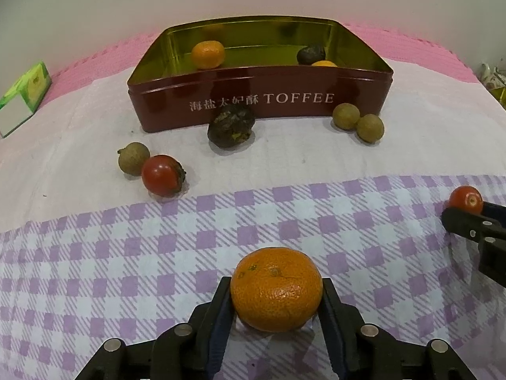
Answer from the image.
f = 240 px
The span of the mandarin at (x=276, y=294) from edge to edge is 0.041 m.
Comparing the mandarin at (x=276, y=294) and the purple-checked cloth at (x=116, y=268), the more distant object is the purple-checked cloth.
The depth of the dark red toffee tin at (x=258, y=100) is 0.183 m.
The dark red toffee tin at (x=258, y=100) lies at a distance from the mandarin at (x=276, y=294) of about 0.155 m.
